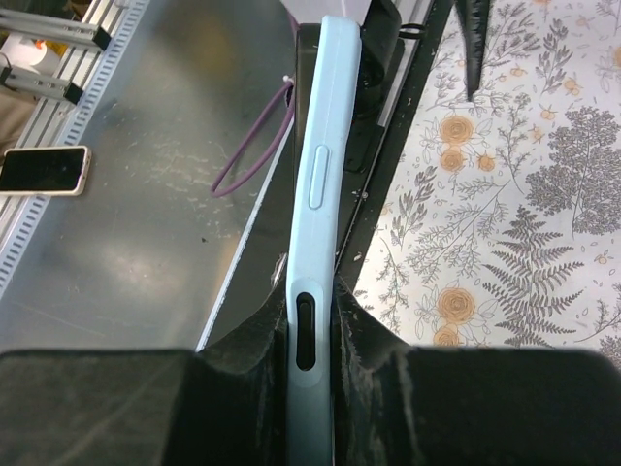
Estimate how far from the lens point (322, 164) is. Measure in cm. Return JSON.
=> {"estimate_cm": 10.3}
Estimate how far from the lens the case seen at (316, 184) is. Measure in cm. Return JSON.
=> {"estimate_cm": 10.2}
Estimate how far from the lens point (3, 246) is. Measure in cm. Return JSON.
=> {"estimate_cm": 58.7}
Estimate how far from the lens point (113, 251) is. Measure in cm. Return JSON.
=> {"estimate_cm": 53.8}
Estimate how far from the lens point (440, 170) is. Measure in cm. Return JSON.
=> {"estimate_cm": 46.3}
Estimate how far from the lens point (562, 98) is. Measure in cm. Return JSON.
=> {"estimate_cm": 45.1}
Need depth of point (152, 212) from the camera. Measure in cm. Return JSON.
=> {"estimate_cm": 53.9}
